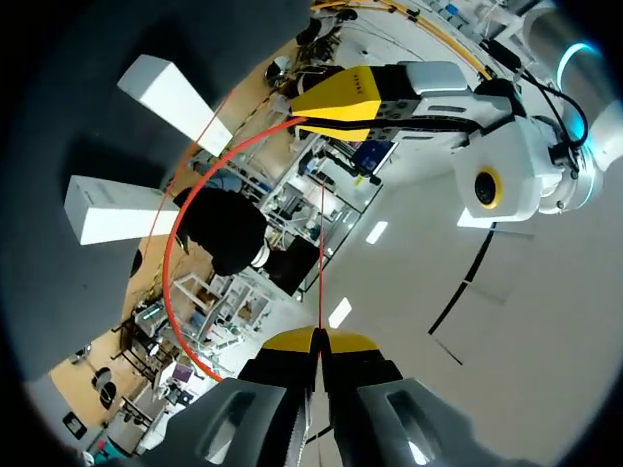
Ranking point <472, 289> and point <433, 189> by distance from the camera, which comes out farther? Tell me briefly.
Point <433, 189>, by depth.
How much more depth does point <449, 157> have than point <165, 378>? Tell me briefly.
Close to 1.27 m.
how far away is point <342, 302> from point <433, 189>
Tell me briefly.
The distance is about 2.82 m.
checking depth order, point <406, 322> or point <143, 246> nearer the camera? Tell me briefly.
Point <143, 246>, by the look of it.
